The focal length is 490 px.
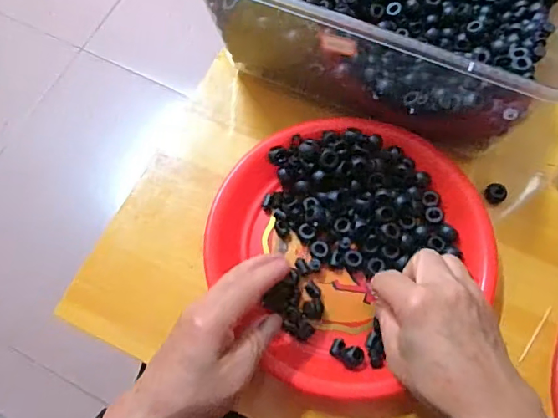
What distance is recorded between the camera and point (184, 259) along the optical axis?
430 millimetres

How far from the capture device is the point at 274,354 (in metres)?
0.37

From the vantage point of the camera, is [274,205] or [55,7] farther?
[55,7]

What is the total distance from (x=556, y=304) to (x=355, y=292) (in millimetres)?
164

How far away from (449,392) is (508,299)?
6.13 inches

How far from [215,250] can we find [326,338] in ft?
0.38

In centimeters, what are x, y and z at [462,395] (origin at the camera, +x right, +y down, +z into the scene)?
(10.5, 10.7, 28.1)

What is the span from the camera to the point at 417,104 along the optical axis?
1.304 feet

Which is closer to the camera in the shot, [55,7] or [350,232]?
[350,232]

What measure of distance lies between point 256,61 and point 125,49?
0.94 metres

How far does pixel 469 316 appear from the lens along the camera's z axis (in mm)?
304

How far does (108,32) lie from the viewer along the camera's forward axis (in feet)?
4.03

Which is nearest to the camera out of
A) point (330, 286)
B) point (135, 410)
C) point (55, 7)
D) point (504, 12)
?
point (135, 410)

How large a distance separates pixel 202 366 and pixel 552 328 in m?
0.28

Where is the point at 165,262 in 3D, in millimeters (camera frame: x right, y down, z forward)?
(-99, 47, 426)

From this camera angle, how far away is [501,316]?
0.40 meters

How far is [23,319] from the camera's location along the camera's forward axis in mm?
1071

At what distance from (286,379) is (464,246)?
0.18 m

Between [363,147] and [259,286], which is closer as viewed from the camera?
[259,286]

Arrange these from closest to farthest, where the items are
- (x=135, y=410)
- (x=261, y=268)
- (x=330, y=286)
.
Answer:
(x=135, y=410) < (x=261, y=268) < (x=330, y=286)

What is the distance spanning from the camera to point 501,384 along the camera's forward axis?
287 mm

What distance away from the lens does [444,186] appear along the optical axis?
1.377ft

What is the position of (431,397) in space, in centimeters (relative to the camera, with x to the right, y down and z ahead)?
(9.0, 11.1, 28.9)
